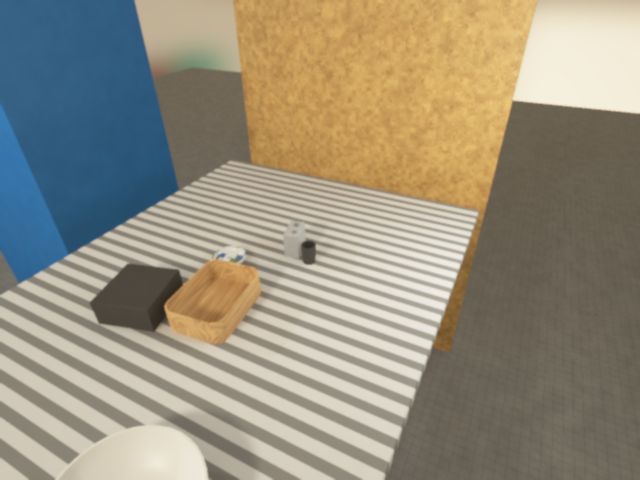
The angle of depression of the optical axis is 34 deg.
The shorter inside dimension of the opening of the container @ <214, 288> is 12 cm.
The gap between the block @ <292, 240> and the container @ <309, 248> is 1 cm.
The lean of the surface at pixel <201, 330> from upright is 0 deg.
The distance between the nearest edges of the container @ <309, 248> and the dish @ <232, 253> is 13 cm.
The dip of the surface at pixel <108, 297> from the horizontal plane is 0 deg.
